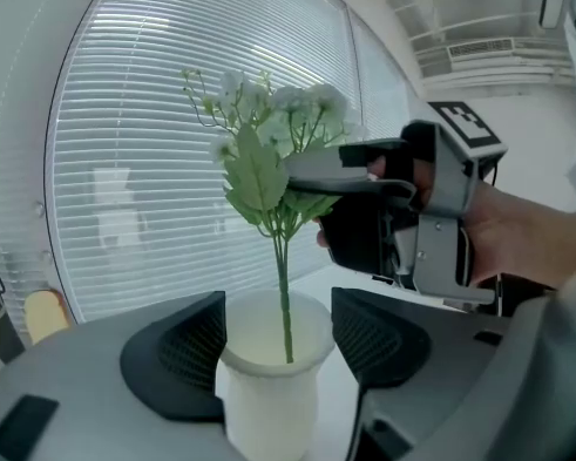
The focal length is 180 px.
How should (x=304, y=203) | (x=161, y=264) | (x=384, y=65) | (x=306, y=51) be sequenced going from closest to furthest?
(x=304, y=203) → (x=161, y=264) → (x=306, y=51) → (x=384, y=65)

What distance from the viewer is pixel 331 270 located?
2.334ft

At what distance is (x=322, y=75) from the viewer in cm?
54.2

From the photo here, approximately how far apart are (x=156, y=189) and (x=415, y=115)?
7.555 ft

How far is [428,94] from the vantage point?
1.781m

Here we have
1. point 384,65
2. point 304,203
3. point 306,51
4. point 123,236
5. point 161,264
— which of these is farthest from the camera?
point 384,65

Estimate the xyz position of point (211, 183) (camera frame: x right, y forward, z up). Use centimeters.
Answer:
(-19.0, 40.8, 11.5)

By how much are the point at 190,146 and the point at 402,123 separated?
5.124 feet

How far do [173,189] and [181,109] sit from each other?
192mm

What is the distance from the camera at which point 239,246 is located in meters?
0.492

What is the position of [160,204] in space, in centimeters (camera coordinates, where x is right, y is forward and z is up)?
(-28.9, 34.3, 5.3)

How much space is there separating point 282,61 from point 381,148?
598 mm

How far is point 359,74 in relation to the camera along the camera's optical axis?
68.2cm

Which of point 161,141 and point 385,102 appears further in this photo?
point 385,102

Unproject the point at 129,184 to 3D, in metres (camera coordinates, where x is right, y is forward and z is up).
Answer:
(-0.338, 0.291, 0.090)

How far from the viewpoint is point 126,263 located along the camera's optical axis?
12.33 inches

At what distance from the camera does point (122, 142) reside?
0.850ft

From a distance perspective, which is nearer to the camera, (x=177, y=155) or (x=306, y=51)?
(x=177, y=155)

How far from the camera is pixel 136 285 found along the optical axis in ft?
1.097

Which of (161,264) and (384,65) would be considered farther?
(384,65)

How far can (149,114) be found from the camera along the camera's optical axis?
27.7 cm

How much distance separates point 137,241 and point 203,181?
0.208 meters

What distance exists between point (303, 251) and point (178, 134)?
534mm
